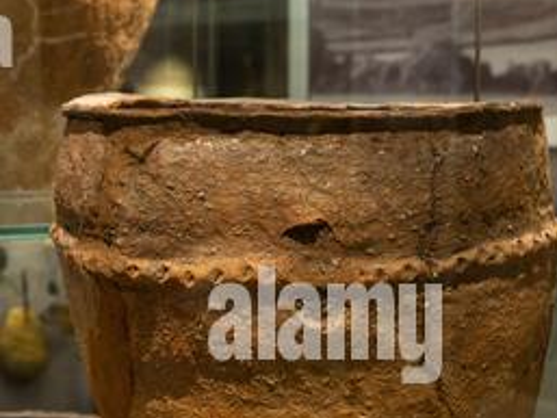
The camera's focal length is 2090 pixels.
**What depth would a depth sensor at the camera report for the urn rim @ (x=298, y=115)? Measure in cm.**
124 centimeters.

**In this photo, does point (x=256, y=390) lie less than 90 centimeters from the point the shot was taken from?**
No.

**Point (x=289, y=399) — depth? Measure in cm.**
127 centimeters.

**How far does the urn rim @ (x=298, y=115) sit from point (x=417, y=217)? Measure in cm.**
9 centimeters.

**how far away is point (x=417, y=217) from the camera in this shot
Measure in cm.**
125 centimeters.

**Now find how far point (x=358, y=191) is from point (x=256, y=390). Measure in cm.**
14 centimeters.

